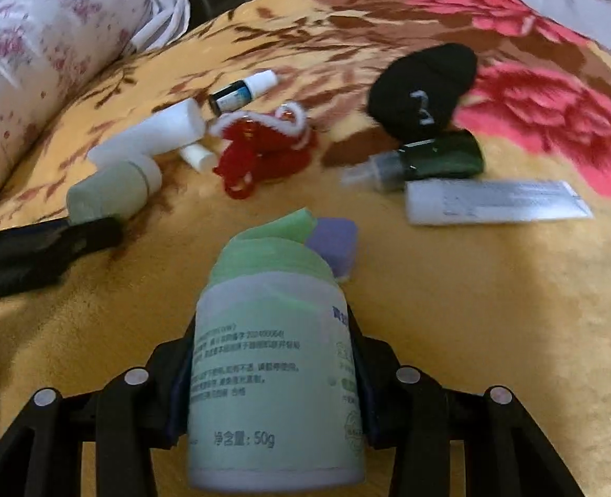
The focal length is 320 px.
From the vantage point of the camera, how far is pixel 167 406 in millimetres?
69

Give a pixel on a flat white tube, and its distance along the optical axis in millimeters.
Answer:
(497, 201), 143 millimeters

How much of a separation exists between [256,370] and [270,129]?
0.132 m

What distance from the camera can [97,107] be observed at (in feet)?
1.164

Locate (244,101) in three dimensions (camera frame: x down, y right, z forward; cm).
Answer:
(-12.7, -5.1, 25.4)

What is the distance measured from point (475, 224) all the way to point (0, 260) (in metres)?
0.223

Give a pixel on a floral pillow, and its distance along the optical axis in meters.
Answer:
[25, 52], 0.266 meters

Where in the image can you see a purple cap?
[335, 245]

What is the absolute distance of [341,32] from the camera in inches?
13.37

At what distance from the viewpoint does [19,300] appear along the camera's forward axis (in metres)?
0.154

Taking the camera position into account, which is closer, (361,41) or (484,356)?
(484,356)

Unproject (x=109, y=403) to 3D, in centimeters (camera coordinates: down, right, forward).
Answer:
(3.8, -4.6, 6.0)

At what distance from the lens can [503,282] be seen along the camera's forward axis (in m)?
0.122

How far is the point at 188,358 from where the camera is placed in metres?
0.087

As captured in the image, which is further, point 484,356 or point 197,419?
point 484,356

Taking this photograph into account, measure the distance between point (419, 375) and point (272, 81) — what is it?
263mm

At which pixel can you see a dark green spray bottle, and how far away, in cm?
(428,164), 16.3 cm

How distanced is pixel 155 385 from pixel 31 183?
41.4 centimetres

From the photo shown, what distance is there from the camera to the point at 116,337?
0.126 m

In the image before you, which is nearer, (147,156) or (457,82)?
(457,82)

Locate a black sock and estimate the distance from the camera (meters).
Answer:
(423, 91), 0.170 meters

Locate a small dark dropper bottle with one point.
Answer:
(242, 91)

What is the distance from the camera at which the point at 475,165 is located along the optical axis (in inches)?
6.27
